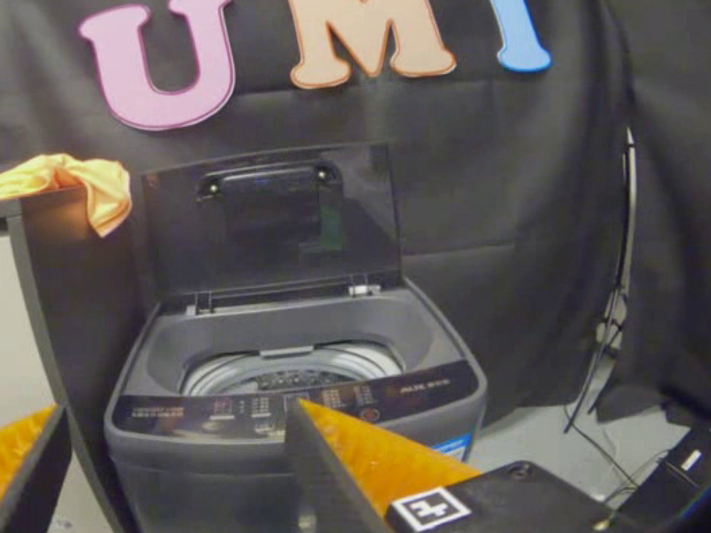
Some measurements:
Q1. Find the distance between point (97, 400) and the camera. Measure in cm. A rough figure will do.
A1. approx. 37 cm

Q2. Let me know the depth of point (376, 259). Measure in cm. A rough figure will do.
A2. approx. 63 cm

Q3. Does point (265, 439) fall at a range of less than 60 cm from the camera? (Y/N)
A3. Y

